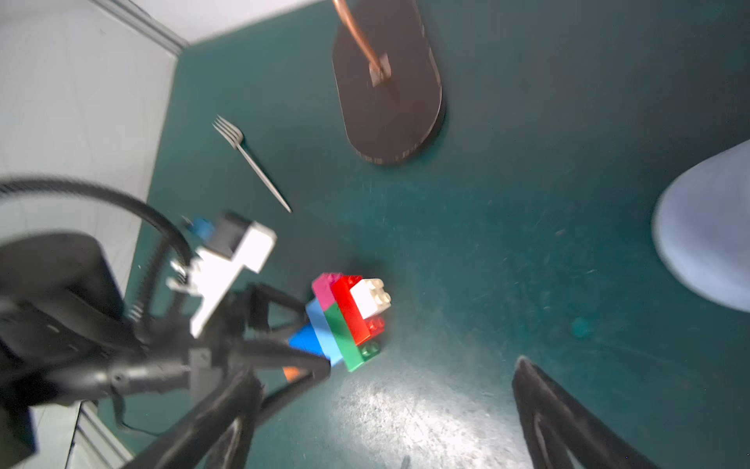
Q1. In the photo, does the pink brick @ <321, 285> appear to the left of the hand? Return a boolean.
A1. True

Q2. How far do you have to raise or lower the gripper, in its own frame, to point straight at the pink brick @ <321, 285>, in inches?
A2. It's 3.2 in down in the gripper's frame.

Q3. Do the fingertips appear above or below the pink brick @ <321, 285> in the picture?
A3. In the picture, the fingertips are below the pink brick @ <321, 285>.

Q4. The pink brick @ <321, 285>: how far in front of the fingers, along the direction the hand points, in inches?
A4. 6.2 in more.

